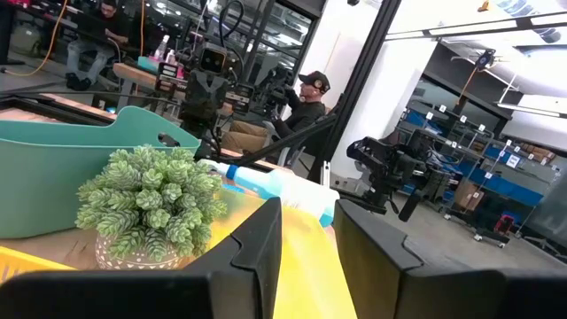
Without touching the camera, which way should the small yellow basket at pixel x=19, y=262 be moved sideways so that it's centred horizontally in the frame?

right

To get to the small yellow basket at pixel x=19, y=262, must the yellow cloth at pixel x=312, y=296 move right or left in the picture?

left

Would getting the yellow cloth at pixel x=312, y=296 to the small yellow basket at pixel x=19, y=262 involve moving it closer to the camera or farther from the camera?

closer

